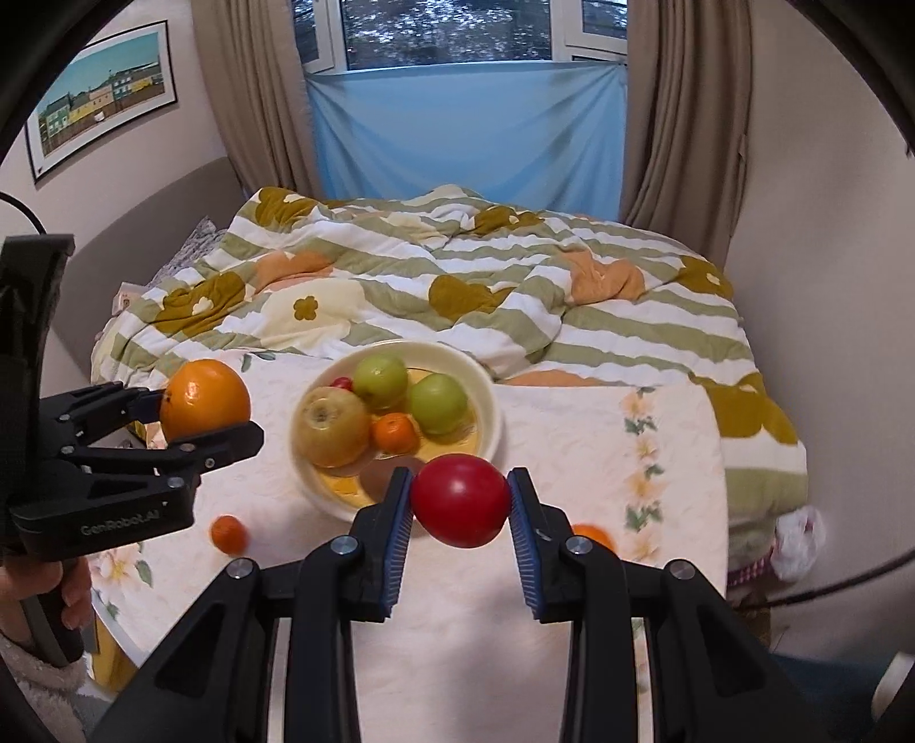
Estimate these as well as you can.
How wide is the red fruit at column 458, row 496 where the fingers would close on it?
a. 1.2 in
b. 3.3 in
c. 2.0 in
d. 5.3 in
a. 1.2 in
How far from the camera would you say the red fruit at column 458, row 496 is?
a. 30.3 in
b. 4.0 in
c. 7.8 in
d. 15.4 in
b. 4.0 in
